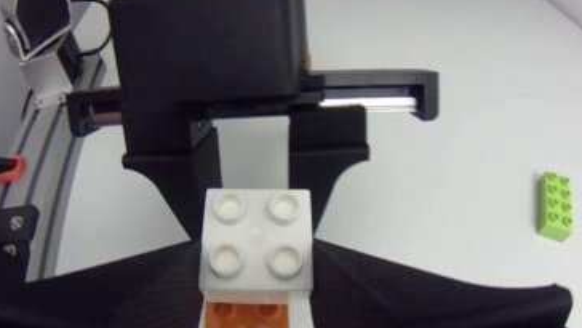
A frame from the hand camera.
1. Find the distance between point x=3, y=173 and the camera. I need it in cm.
It's about 28.5 cm away.
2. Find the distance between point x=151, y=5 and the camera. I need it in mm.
Somewhere near 69 mm.
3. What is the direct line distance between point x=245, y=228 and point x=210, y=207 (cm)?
1.3 cm or so.
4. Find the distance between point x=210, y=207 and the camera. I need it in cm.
Around 10.6 cm.
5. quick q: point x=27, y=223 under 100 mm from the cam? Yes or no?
No.
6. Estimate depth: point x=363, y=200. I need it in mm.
310 mm or so.
